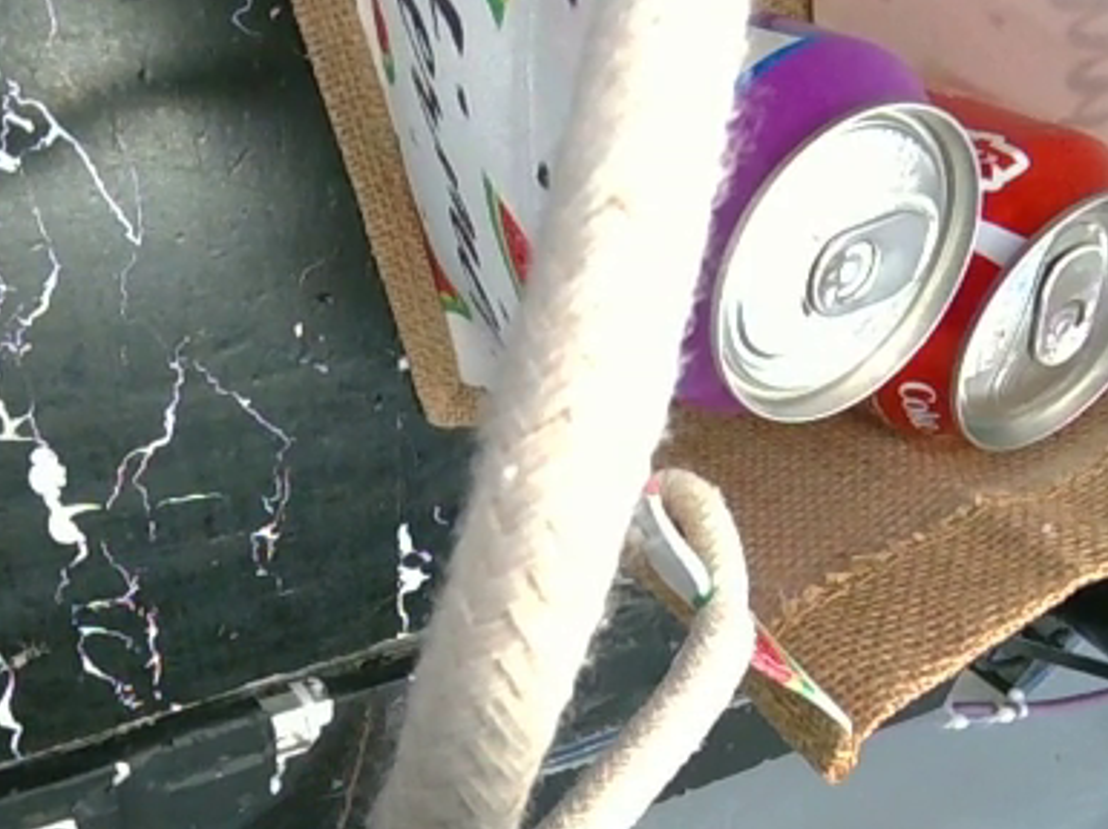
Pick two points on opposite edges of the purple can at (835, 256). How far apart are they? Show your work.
Physical size ≈ 6.1 cm
Opposite edges: (801, 421), (880, 47)
Apparent size = √((880 - 801)² + (421 - 47)²) = 382 px
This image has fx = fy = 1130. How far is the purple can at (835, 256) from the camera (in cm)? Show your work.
Distance from the camera = focal length × physical size / apparent size = 1130 × 6.1 / 382 = 18.0 cm
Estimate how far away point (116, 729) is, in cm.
33.3
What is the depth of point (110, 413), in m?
0.27
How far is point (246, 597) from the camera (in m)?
0.32
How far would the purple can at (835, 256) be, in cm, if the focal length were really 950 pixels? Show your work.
Distance from the camera = focal length × physical size / apparent size = 950 × 6.1 / 382 = 15.2 cm
